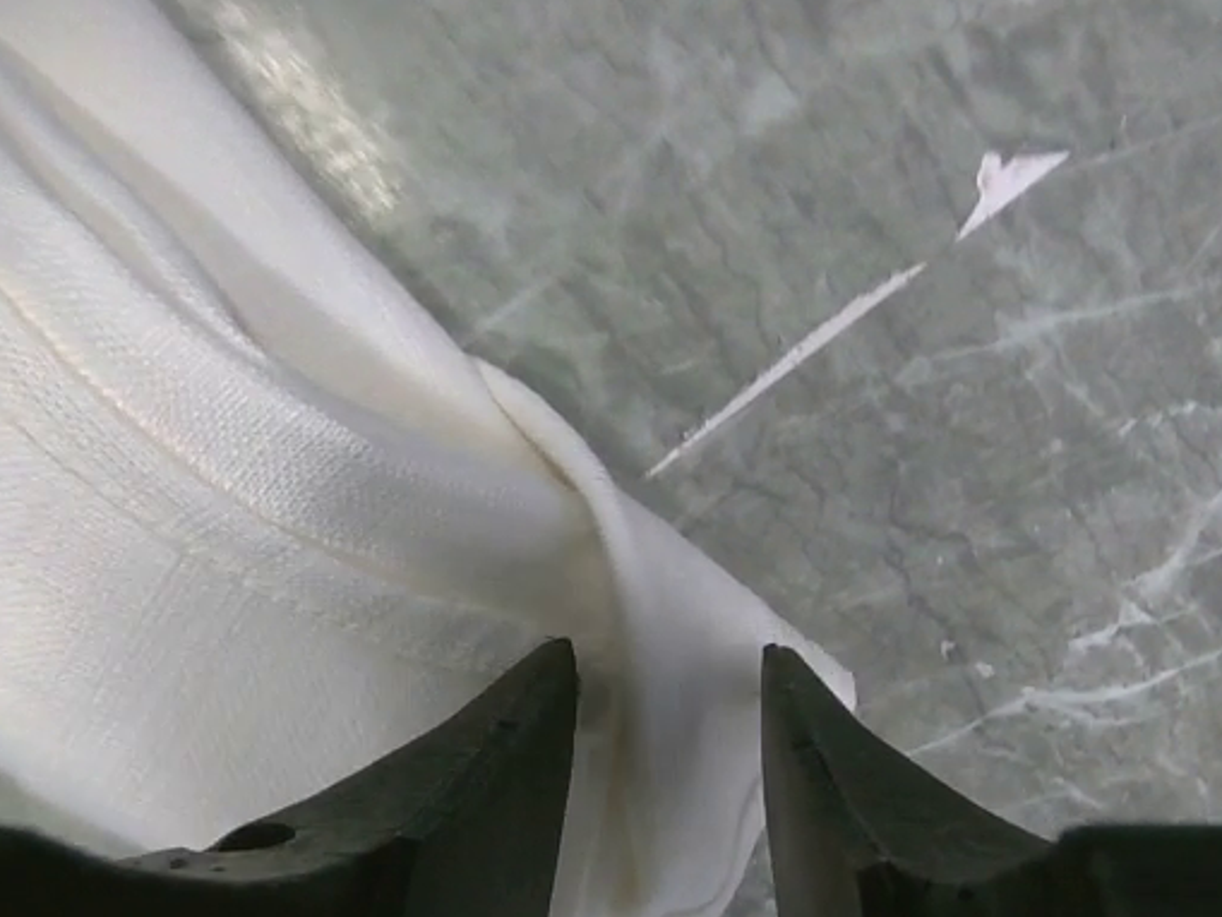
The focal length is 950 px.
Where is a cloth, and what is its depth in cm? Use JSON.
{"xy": [238, 526], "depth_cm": 13.0}
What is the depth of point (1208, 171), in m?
0.188
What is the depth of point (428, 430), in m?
0.140
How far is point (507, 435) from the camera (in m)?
0.145
